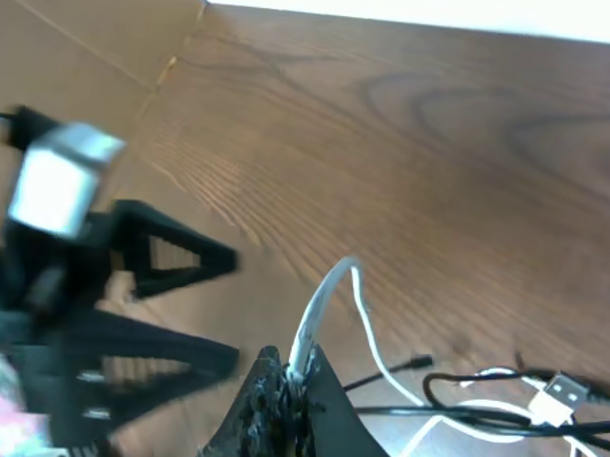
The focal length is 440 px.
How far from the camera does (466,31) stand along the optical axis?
512mm

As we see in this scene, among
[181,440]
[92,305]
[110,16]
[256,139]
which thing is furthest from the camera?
[110,16]

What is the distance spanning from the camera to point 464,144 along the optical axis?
1.532ft

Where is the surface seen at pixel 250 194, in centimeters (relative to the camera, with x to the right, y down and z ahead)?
(-8.0, -5.0, 63.5)

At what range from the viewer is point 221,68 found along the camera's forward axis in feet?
2.595

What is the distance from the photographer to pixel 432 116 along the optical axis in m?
0.501

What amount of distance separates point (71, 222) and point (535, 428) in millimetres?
369

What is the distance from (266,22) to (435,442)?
2.247 feet

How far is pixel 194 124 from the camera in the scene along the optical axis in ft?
2.568

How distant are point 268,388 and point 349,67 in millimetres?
587

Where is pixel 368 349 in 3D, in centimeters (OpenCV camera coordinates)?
(6.5, 12.5, 45.4)

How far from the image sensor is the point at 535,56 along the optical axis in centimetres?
45.3

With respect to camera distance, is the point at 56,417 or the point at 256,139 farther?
the point at 256,139

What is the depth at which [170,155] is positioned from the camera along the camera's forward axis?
2.620ft

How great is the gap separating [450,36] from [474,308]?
1.051ft

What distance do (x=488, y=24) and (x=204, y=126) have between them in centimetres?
47.3

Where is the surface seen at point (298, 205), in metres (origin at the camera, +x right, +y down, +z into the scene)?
(-0.009, -0.031, 0.574)

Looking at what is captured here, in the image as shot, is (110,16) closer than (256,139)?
No

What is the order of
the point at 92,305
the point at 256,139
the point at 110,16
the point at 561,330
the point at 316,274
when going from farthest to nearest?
the point at 110,16, the point at 256,139, the point at 316,274, the point at 561,330, the point at 92,305

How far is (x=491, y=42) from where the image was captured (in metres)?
0.487

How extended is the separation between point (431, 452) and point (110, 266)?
324 millimetres

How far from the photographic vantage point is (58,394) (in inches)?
6.75

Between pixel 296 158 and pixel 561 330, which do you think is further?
pixel 296 158
